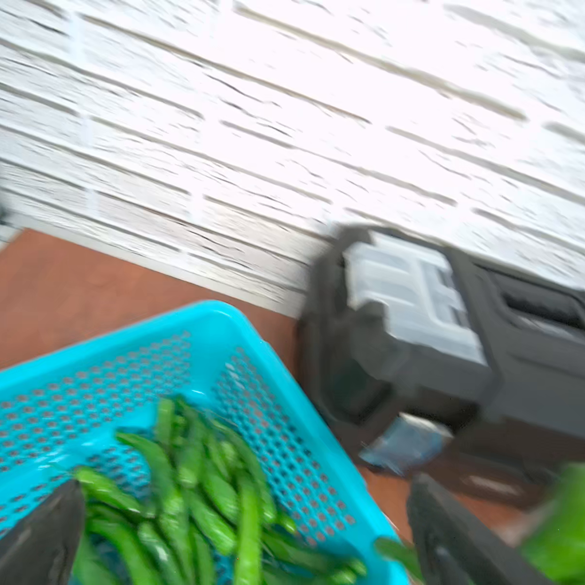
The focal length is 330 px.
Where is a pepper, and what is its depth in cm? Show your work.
Pixel: (160, 468)
Endpoints: (132, 433), (182, 510)
Size in pixels = √((182 - 132)² + (510 - 433)²) = 92 px
Physical size ≈ 8.6 cm
Distance = focal length · physical size / size in pixels = 330 · 8.6 / 92 = 30.8 cm
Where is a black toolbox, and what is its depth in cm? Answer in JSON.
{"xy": [550, 376], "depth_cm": 26.5}
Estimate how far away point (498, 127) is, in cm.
32.6
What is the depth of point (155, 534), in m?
0.257
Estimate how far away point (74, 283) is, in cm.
42.9
